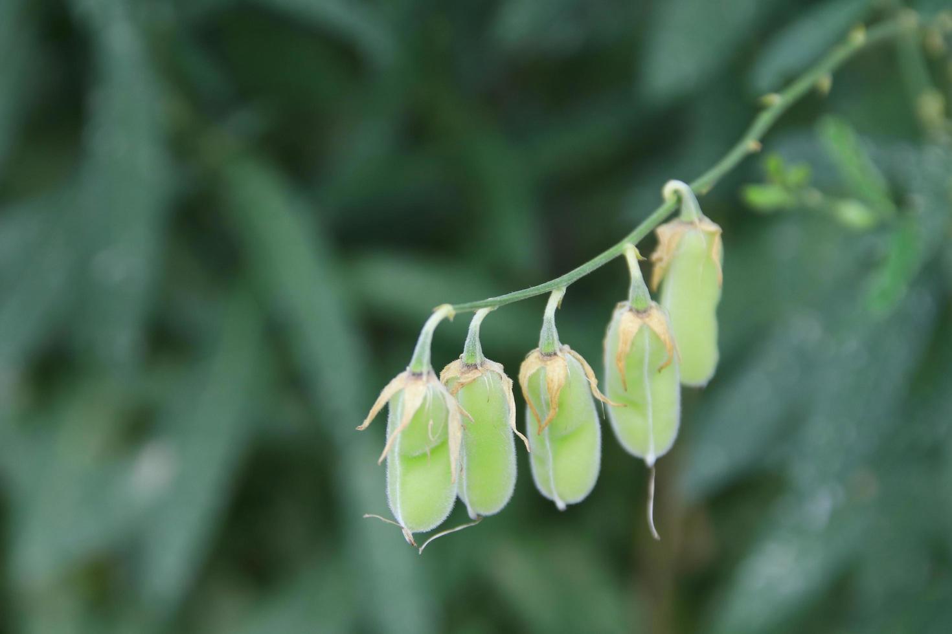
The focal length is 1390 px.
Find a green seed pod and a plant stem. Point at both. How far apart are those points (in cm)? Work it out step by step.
Green seed pod: pixel (642, 376), depth ≈ 19.5 cm
Plant stem: pixel (727, 161), depth ≈ 20.6 cm
Offset across the image ≈ 3.4 cm
Depth offset = 20.6 - 19.5 = 1.1 cm
Distance = √(offset across the image² + depth offset²) = √(3.4² + 1.1²) = 3.6 cm
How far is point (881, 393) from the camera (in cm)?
27.8
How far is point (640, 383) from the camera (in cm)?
19.6
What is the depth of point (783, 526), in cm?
29.9
